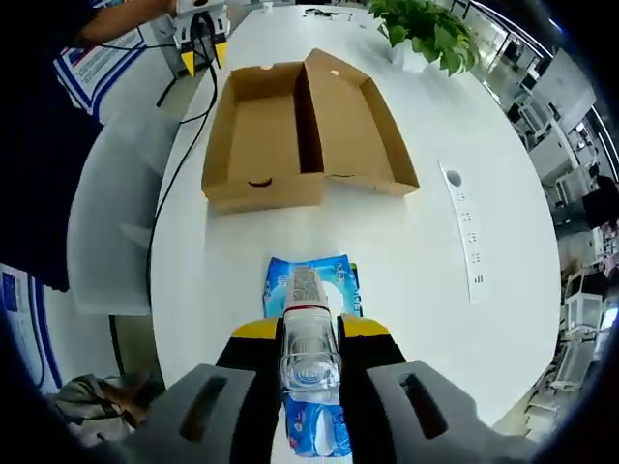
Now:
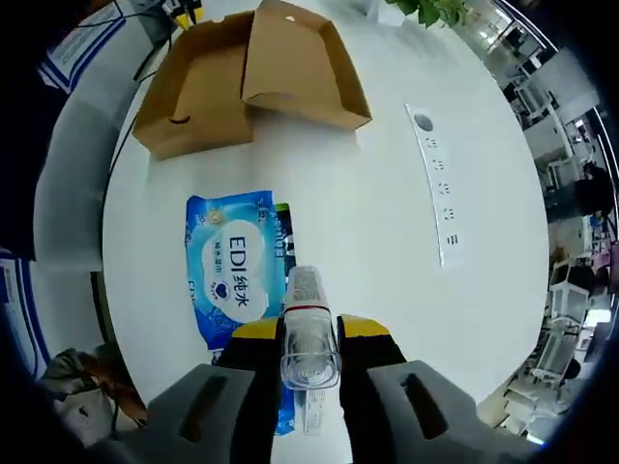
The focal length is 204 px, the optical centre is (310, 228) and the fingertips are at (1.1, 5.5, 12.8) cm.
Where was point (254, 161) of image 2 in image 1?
[324, 225]
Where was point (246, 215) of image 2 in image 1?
[326, 276]
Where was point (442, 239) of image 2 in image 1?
[471, 279]
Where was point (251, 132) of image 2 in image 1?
[320, 196]
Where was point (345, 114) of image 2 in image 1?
[399, 185]
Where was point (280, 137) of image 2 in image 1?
[345, 202]
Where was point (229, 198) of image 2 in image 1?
[313, 263]
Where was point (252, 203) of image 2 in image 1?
[332, 266]
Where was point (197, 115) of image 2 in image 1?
[278, 179]
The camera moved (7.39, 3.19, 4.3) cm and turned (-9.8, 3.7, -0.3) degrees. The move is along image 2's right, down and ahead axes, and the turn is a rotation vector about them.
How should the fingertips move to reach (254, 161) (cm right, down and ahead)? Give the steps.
In image 1: (324, 225)
Lens distortion: small
With the camera's turn undone = (324, 225) rotated by (9.8, -3.7, 0.3) degrees = (311, 190)
Disparity in x = 311 - 254 = 57 px
Pixels from centre = 311 - 310 = 1 px
Depth = (focal length * move right - pixels from centre * move ahead) / disparity = (204 * 7.39 - 1 * 4.3) / 57 = (1507.56 - 4.3) / 57 = 1503.26 / 57 = 26.4 cm
Right of the camera: about -7.7 cm
Down from the camera: about -9.2 cm
From the fingertips = (right, down, depth) - fingertips = (-7.7, -9.2, 26.4) - (1.1, 5.5, 12.8) = (-8.8, -14.7, 13.6) cm
Between the fingers? no
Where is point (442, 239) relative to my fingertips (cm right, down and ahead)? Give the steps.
In image 1: (471, 279)
Lens distortion: too large to triangulate
Depth by eye: about 26.7 cm
Right of the camera: about 20.4 cm
Down from the camera: about 1.7 cm
From the fingertips = (right, down, depth) - fingertips = (20.4, 1.7, 26.7) - (1.1, 5.5, 12.8) = (19.3, -3.8, 13.9) cm
Between the fingers? no
